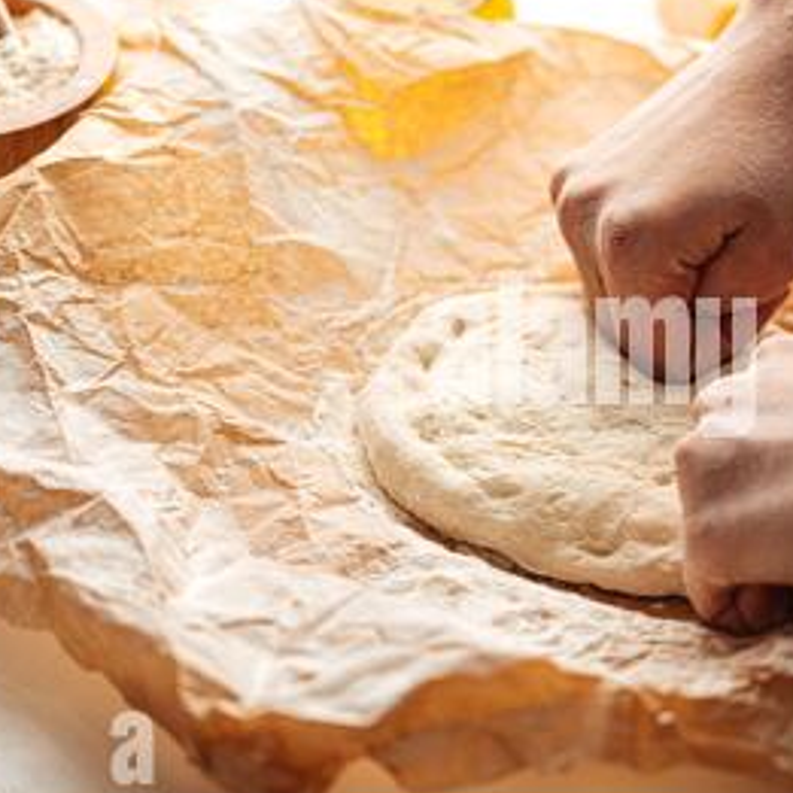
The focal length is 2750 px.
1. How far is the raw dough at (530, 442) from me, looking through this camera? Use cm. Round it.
It's 106 cm away.
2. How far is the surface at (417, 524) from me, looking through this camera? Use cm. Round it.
It's 104 cm away.
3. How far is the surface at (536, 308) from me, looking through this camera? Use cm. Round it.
It's 113 cm away.
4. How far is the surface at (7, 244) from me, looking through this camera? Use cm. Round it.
It's 106 cm away.
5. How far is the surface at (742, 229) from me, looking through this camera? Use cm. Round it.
It's 104 cm away.
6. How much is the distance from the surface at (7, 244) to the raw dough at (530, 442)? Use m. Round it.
Approximately 0.22 m.
